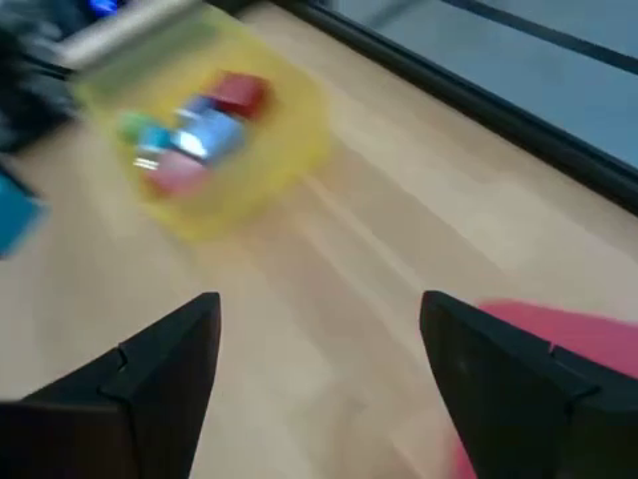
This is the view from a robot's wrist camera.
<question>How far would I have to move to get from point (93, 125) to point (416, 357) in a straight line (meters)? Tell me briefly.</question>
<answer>Straight line: 0.464m.</answer>
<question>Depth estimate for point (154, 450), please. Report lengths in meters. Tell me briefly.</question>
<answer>Around 0.065m.</answer>
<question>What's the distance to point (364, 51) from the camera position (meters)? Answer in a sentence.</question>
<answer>I'd estimate 0.491m.</answer>
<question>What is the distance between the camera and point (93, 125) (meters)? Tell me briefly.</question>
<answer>Around 0.516m.</answer>
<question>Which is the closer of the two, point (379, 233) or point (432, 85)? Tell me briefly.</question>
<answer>Closer: point (379, 233)</answer>
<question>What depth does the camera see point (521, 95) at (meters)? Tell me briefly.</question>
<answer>Somewhere near 1.627m.</answer>
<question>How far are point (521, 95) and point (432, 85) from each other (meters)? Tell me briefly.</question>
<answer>About 1.400m.</answer>
